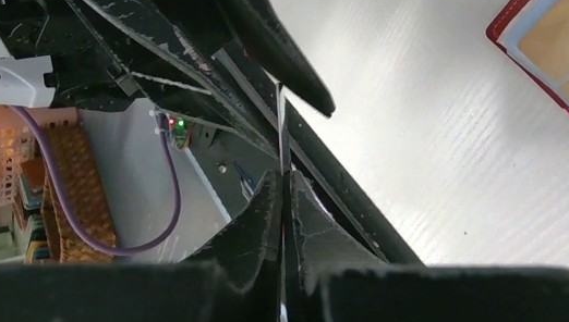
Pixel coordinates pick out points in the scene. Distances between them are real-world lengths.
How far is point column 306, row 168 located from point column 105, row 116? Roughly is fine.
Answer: about 48 cm
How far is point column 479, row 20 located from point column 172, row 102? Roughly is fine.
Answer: about 17 cm
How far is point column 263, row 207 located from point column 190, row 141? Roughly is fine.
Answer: about 43 cm
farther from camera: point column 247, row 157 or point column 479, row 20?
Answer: point column 247, row 157
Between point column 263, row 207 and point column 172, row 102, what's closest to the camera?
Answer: point column 263, row 207
